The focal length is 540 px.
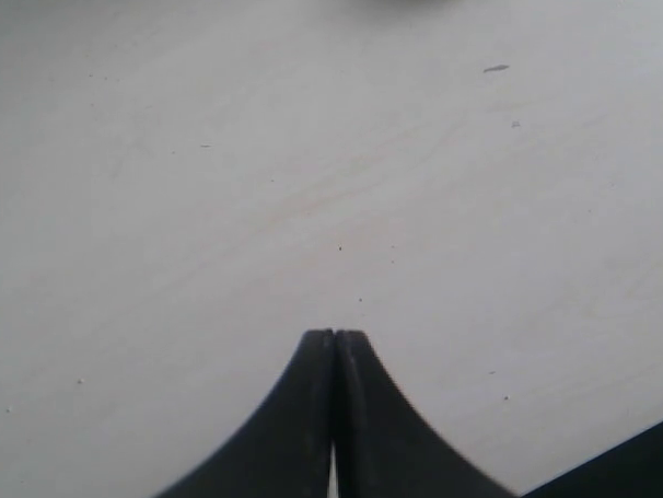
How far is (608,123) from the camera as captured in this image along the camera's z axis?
0.295 metres

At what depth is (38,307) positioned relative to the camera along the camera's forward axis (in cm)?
29.3

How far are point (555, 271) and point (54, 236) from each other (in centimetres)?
27.3

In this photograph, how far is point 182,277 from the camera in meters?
0.294

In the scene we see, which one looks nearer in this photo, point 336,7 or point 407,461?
point 407,461

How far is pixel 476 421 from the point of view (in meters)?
0.302

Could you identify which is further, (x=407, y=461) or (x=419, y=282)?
(x=419, y=282)

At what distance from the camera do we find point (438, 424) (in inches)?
11.90

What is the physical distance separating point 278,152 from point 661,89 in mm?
213

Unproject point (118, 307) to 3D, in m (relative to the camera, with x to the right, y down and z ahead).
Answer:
(-0.115, 0.031, 0.294)

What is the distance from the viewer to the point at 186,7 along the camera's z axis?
28.7cm

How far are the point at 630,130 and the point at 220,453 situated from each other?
0.300 m

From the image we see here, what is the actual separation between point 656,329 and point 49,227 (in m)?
0.335

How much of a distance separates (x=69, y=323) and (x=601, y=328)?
289mm

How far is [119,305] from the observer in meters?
0.294

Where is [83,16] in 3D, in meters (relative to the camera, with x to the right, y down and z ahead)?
(-0.132, -0.124, 0.286)

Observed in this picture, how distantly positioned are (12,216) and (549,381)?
0.998 feet

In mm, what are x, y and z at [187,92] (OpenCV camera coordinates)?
(-78, -85, 289)

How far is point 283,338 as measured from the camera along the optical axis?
0.298m

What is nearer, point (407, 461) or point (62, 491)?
point (407, 461)

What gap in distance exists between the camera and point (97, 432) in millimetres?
298
